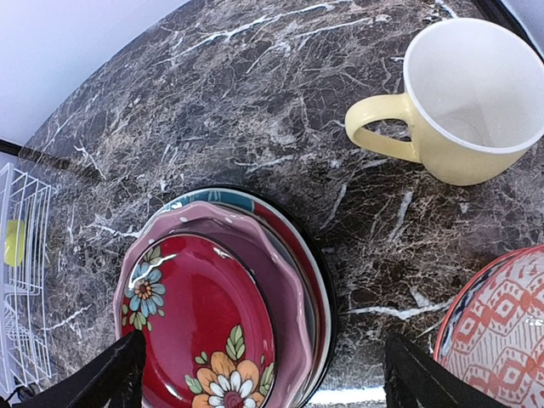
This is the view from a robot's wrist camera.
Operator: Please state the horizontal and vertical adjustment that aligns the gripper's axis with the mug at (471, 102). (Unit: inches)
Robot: right by 5.9 inches and up by 3.3 inches
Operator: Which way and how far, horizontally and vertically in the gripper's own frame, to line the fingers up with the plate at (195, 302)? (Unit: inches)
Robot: left by 2.0 inches and down by 2.7 inches
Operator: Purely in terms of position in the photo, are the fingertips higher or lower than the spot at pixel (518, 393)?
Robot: higher
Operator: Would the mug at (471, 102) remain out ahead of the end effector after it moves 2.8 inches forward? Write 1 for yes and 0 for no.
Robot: 1
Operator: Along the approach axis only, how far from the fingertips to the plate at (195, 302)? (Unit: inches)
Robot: approximately 3.7 inches
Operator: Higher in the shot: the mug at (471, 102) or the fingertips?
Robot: the mug at (471, 102)
